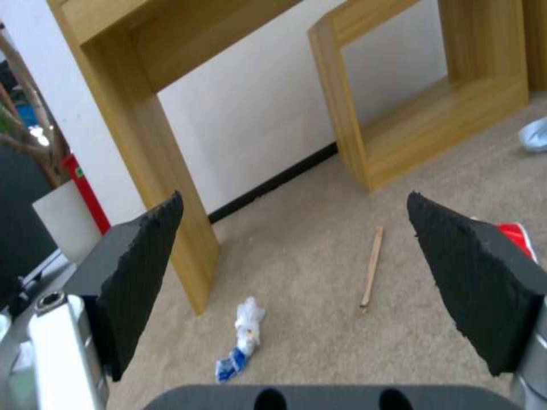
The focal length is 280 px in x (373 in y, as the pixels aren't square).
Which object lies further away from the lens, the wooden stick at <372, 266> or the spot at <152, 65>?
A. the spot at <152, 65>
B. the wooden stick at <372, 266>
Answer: A.
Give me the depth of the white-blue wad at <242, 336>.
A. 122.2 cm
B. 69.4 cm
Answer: B.
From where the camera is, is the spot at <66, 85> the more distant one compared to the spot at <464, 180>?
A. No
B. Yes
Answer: B.
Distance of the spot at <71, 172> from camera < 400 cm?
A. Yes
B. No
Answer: A.
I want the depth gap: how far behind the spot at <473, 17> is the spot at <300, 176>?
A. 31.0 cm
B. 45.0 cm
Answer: B.
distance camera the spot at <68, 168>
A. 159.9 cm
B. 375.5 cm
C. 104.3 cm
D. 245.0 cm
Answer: A.
